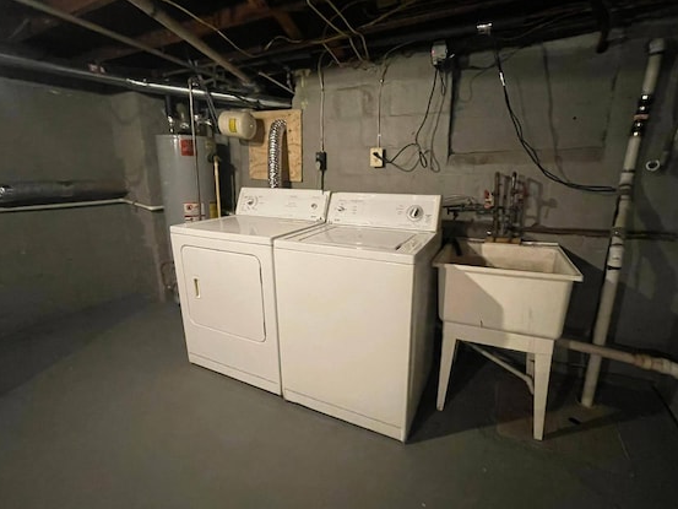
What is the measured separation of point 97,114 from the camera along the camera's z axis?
9.45 ft

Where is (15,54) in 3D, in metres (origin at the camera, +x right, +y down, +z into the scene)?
(-2.10, -1.30, 2.11)

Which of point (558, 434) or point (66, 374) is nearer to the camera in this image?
point (558, 434)

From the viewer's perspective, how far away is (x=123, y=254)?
10.5ft

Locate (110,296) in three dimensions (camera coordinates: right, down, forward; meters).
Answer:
(-2.23, 0.41, 3.16)

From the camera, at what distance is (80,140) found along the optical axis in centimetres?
280

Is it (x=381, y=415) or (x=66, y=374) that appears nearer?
(x=381, y=415)

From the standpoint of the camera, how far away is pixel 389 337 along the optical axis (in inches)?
57.1

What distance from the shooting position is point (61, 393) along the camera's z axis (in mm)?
1926

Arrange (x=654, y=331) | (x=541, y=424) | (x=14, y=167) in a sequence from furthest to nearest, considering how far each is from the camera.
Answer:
(x=14, y=167) → (x=654, y=331) → (x=541, y=424)

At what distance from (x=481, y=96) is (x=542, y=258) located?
108 cm

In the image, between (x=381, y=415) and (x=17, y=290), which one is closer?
(x=381, y=415)

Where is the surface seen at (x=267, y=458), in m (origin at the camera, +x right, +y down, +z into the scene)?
(-0.33, 0.96, 1.49)

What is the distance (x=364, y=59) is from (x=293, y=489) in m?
2.51

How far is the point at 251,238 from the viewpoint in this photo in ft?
5.56

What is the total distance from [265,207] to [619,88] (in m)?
2.25

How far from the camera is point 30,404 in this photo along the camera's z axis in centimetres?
183

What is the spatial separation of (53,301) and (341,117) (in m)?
2.90

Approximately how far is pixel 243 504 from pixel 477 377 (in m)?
1.51

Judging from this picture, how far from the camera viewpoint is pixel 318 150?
248 cm

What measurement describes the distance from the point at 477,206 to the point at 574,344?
0.95 metres

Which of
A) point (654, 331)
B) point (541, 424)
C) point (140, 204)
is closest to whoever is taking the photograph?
point (541, 424)

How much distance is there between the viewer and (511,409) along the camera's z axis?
1.76m
